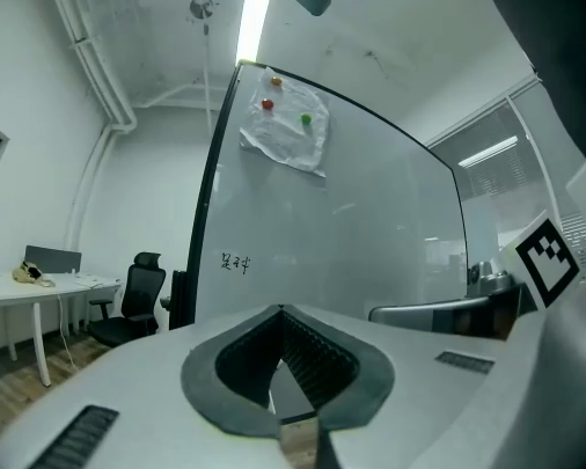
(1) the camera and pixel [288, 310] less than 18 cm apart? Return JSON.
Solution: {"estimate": true}
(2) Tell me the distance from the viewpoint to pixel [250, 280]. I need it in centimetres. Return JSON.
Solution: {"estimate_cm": 28.8}
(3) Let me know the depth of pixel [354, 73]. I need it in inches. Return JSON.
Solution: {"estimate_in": 67.3}
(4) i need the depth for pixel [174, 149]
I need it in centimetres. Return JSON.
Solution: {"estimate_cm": 187.6}
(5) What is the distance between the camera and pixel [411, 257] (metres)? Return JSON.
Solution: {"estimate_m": 0.480}
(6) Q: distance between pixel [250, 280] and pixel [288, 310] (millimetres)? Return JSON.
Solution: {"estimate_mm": 200}
